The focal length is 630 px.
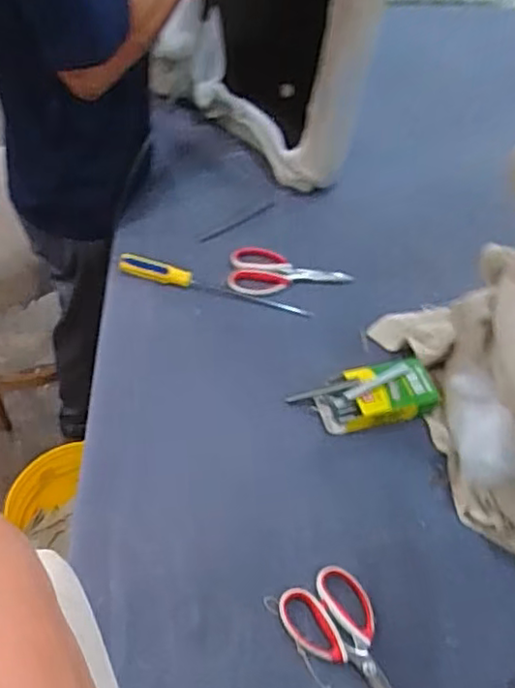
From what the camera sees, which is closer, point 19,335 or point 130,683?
point 130,683

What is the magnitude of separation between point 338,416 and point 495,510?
226mm

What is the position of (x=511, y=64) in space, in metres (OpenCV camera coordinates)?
(0.510, -0.549, 1.521)

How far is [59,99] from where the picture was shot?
1010 mm

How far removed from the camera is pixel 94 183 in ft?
3.58

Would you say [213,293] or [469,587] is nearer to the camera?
[469,587]

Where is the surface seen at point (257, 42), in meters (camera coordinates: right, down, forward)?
(-0.010, -0.478, 1.172)

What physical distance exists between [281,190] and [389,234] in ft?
0.67

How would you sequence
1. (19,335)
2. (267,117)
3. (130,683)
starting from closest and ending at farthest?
(130,683) < (267,117) < (19,335)

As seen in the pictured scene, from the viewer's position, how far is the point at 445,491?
32.04 inches

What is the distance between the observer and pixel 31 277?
1333 millimetres

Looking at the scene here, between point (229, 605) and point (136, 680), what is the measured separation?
0.14 m

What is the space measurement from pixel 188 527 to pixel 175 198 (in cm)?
64.3

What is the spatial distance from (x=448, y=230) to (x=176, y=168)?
494 millimetres

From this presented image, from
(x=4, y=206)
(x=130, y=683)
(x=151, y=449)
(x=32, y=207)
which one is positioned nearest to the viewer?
(x=130, y=683)

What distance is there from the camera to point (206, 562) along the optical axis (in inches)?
28.55

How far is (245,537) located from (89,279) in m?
0.66

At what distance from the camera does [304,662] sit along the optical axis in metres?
0.64

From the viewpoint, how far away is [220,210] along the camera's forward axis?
3.779 ft

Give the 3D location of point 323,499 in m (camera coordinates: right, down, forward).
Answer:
(0.082, 0.201, 0.789)

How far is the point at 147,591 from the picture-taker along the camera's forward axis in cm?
69.5

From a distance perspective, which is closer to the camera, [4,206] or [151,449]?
[151,449]

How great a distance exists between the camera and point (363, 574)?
2.336 ft
